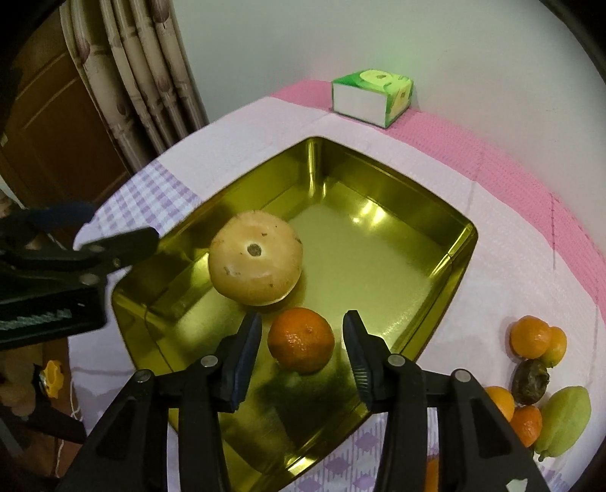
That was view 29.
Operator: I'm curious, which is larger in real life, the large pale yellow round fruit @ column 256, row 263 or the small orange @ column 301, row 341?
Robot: The large pale yellow round fruit.
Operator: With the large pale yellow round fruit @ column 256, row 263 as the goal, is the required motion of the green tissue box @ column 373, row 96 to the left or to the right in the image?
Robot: Left.
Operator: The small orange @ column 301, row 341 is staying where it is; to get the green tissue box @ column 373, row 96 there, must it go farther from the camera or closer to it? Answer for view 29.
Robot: Closer.
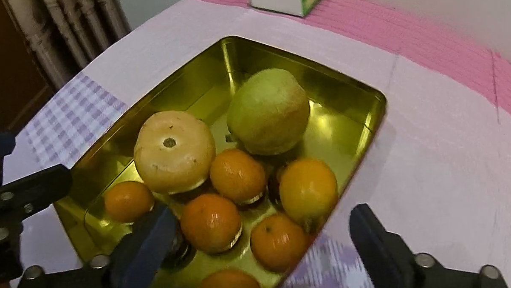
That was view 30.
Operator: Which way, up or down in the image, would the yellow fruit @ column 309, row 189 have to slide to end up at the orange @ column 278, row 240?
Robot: Down.
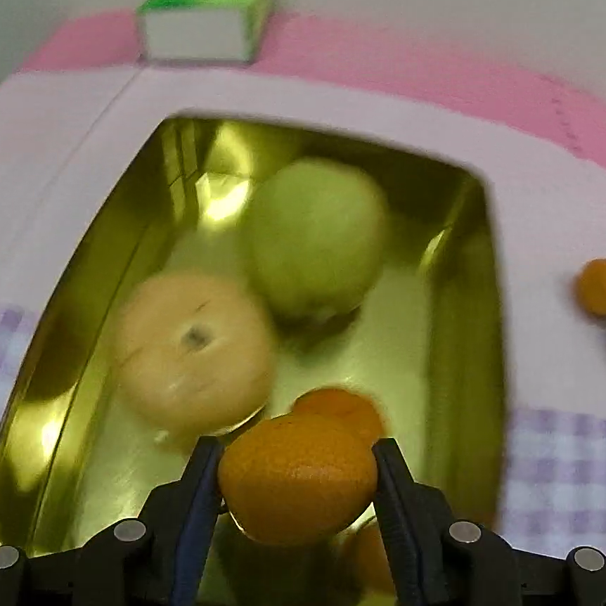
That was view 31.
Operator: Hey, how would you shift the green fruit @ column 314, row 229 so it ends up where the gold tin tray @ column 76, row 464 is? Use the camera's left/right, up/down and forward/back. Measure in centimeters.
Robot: Left 10 centimeters, down 10 centimeters, forward 0 centimeters.
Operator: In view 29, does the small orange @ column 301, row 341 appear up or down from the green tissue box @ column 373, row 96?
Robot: Down.
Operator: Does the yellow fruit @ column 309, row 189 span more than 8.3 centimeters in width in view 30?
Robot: No.
